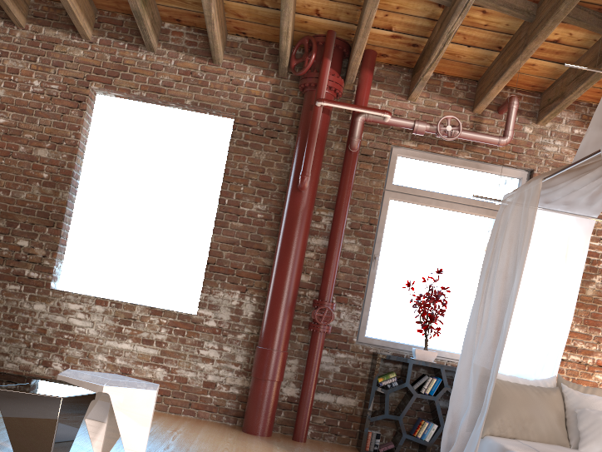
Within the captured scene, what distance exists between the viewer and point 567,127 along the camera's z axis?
262 inches

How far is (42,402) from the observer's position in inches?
123

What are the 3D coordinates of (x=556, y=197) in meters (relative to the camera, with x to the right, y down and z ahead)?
(1.76, -0.19, 5.09)

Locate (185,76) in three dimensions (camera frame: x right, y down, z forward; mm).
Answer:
(-1032, -1315, 6601)

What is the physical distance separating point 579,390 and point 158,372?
3.41 m

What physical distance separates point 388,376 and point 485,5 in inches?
116

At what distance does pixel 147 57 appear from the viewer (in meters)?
6.60

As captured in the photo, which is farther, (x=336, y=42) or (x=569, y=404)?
(x=336, y=42)

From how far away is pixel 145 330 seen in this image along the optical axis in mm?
6317

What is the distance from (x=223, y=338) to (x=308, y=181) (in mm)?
1550

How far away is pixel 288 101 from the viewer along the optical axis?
6.60 metres

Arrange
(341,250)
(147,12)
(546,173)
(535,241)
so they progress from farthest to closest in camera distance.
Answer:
(341,250) → (147,12) → (535,241) → (546,173)

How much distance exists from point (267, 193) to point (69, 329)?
2.08 metres

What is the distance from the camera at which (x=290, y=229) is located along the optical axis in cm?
616

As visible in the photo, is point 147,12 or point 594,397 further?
point 147,12

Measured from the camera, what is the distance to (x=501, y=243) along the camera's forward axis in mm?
4822

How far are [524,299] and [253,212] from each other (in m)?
2.47

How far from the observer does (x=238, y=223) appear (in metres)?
6.46

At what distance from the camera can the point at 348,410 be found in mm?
6288

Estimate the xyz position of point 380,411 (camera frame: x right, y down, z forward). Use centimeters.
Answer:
(69, 159, 619)

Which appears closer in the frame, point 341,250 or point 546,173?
point 546,173

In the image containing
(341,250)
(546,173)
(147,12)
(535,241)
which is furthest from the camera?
(341,250)

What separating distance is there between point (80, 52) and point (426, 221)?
3415 millimetres
